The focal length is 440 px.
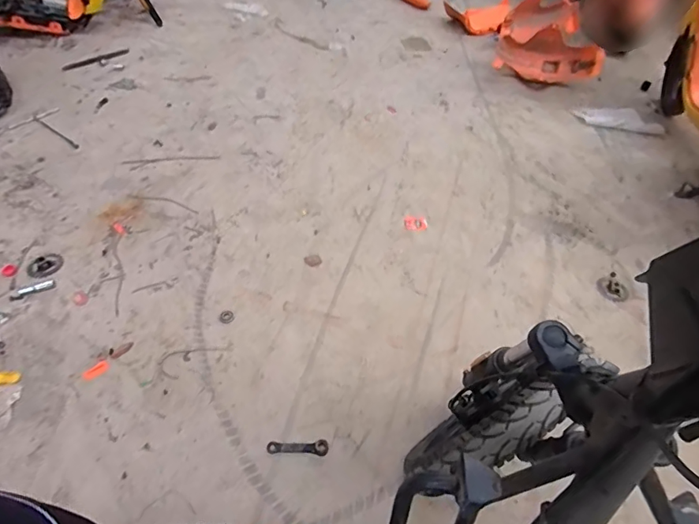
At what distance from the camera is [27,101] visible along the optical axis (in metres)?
1.632

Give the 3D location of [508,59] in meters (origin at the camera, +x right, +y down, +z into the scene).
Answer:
(0.732, -0.933, 2.050)

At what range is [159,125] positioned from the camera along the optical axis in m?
1.631

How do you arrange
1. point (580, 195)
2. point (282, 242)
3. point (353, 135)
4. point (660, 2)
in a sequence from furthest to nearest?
1. point (660, 2)
2. point (353, 135)
3. point (580, 195)
4. point (282, 242)

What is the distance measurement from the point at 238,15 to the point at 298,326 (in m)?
1.905

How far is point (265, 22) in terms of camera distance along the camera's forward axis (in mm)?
2287

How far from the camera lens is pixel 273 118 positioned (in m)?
1.693

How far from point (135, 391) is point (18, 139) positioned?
110.2 centimetres

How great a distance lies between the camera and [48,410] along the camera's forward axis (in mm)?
933

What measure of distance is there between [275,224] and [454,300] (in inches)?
22.41

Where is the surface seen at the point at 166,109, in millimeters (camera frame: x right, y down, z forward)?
(-697, -579, 1692)

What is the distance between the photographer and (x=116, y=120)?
63.82 inches

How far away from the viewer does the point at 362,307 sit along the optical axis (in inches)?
44.45

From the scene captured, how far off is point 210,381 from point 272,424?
17.9 cm

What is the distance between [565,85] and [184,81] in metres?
1.681

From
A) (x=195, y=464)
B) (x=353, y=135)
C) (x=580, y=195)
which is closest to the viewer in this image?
(x=195, y=464)

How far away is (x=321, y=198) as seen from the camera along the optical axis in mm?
1407

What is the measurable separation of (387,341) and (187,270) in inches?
22.10

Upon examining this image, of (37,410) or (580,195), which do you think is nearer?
(37,410)

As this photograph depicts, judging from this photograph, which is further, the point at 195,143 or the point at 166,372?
the point at 195,143

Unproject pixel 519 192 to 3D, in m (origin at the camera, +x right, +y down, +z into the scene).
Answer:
(0.580, -0.238, 1.520)

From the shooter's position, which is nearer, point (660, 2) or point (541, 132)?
point (541, 132)

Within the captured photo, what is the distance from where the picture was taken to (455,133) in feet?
5.651
